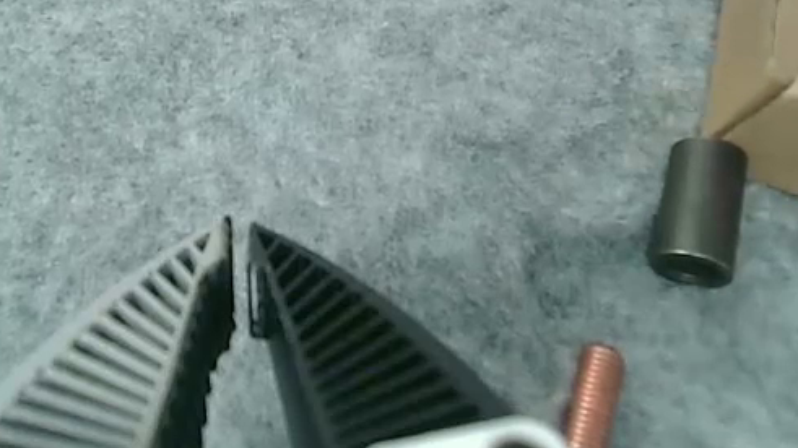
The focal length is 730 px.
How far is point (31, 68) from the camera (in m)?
0.209
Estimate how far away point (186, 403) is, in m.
0.097
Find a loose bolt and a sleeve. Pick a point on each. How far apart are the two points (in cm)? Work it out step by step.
Loose bolt: at (594, 403), depth ≈ 16.2 cm
Sleeve: at (699, 210), depth ≈ 17.7 cm
Gap across the image ≈ 5.1 cm
Depth gap = 17.7 - 16.2 = 1.5 cm
Distance = √(gap across the image² + depth gap²) = √(5.1² + 1.5²) = 5.3 cm
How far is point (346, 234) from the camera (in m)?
0.187
